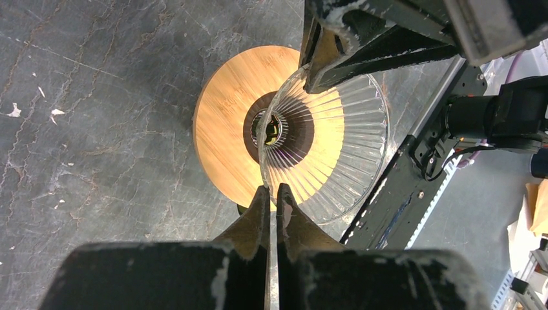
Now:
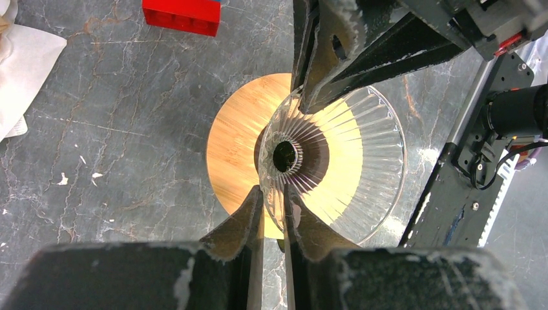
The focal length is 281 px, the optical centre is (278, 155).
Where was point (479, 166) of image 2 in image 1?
[431, 160]
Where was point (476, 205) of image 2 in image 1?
[422, 193]
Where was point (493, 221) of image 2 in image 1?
[432, 209]
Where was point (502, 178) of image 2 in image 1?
[446, 173]
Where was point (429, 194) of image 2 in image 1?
[385, 179]
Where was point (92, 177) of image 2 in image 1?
[52, 113]
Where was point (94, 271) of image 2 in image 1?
on the gripper
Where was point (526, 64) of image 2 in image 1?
[483, 75]
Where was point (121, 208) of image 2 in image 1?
[83, 153]
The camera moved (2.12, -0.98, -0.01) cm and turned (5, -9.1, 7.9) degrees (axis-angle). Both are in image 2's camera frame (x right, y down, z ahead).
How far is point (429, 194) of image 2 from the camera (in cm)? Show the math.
In image 1: (385, 179)
Lens distortion: small
Without the rotation = (385, 179) rotated by (-5, 9.1, -7.9) degrees = (445, 187)
Shift in x = 445 - 429 = 16 px
Pixels from centre = 445 - 278 = 167 px
Depth = (focal length × move right - pixels from centre × move ahead) / shift = (281 × 2.12 - 167 × (-0.01)) / 16 = (595.72 - (-1.67)) / 16 = 597.39 / 16 = 37.3 cm
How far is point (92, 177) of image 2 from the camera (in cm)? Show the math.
In image 1: (52, 113)
Lens distortion: small
Without the rotation = (52, 113) rotated by (-5, 9.1, -7.9) degrees = (117, 166)
Shift in x = 117 - 92 = 25 px
Pixels from centre = 117 - 278 = -161 px
Depth = (focal length × move right - pixels from centre × move ahead) / shift = (281 × 2.12 - (-161) × (-0.01)) / 25 = (595.72 - 1.61) / 25 = 594.11 / 25 = 23.8 cm
